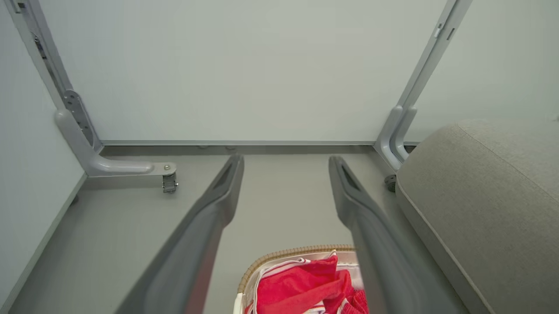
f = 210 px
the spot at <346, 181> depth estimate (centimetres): 8.8
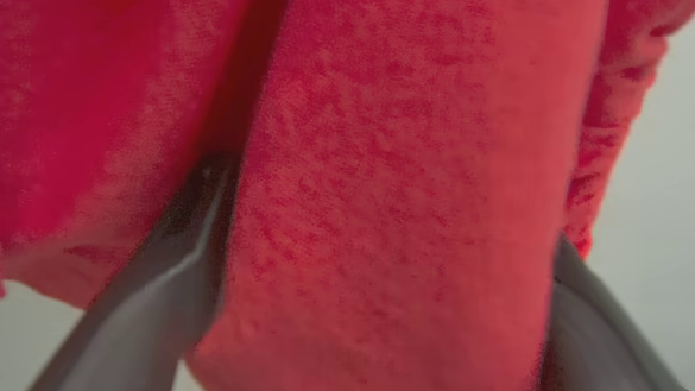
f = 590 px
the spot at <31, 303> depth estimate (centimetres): 69.5
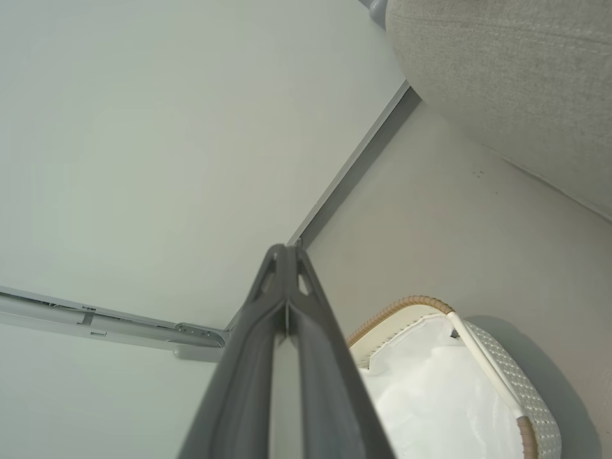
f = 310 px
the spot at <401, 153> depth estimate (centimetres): 73.8
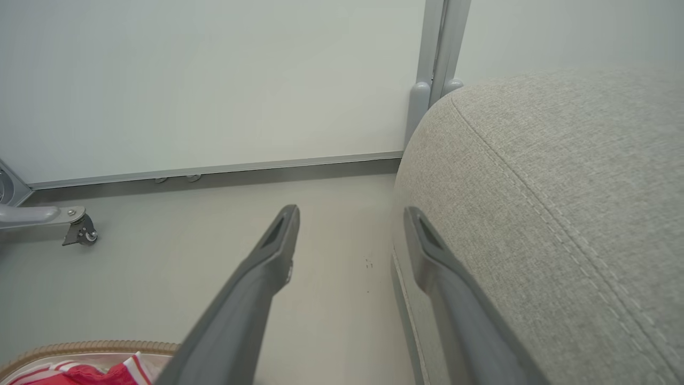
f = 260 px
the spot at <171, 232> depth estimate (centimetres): 57.3
